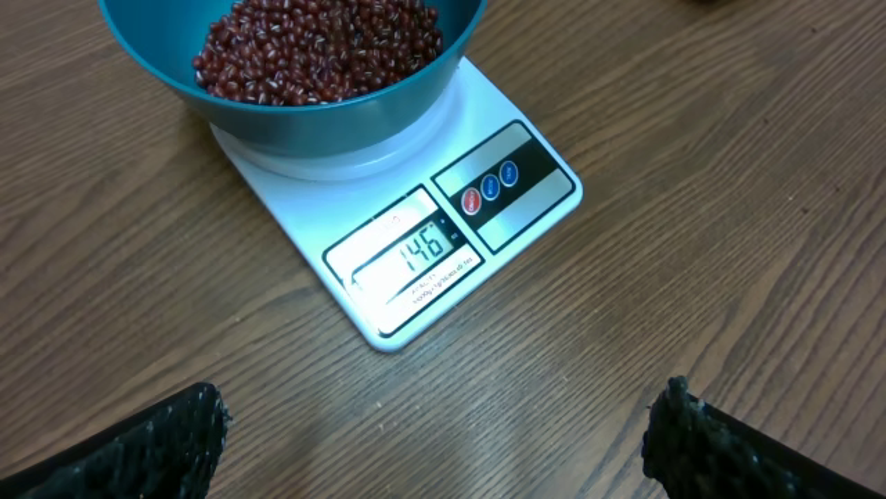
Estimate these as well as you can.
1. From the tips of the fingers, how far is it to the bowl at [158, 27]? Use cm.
Something like 22.2 cm.
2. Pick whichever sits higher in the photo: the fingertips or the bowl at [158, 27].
The bowl at [158, 27] is higher in the photo.
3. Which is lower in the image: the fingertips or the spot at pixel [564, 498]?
The spot at pixel [564, 498] is lower in the image.
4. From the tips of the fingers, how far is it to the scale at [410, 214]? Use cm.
Something like 15.8 cm.
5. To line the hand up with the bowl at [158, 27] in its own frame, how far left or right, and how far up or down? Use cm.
The gripper should go 13.3 cm to the left and 7.5 cm up.
